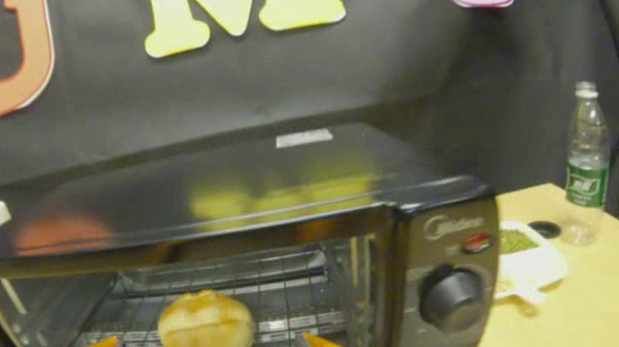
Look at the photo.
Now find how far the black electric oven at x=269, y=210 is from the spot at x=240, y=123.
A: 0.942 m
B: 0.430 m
B
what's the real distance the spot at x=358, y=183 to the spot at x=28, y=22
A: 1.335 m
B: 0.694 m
B
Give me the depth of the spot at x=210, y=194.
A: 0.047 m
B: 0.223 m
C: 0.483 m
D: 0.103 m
B
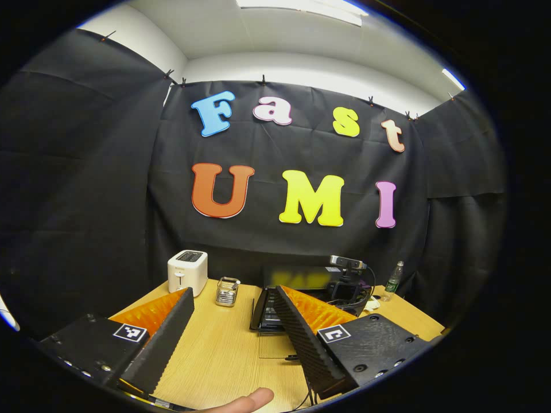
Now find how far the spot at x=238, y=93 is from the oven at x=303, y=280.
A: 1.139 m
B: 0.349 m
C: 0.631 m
A
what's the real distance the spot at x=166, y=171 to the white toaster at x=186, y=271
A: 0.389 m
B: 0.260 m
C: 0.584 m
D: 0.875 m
C
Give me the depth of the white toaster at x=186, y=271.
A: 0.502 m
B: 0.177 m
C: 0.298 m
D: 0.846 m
A
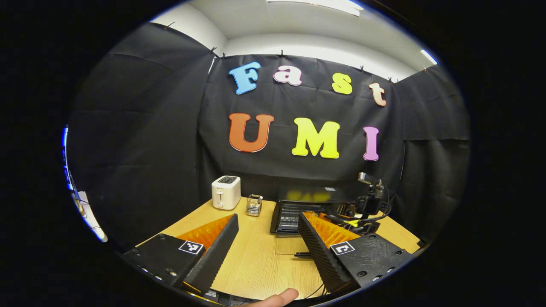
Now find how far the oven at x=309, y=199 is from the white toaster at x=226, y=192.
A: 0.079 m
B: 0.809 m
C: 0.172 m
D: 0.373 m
D
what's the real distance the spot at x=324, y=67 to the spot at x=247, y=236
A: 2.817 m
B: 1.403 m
B
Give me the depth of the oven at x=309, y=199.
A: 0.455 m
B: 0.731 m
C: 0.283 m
A
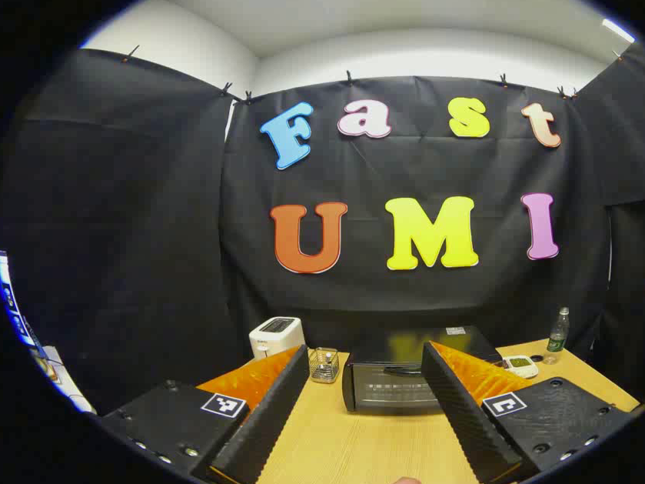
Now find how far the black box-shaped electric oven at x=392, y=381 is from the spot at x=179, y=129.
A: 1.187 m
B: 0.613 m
A
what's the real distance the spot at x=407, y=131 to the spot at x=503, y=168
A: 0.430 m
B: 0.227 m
A
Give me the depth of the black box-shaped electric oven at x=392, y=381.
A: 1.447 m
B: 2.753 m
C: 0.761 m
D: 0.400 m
D
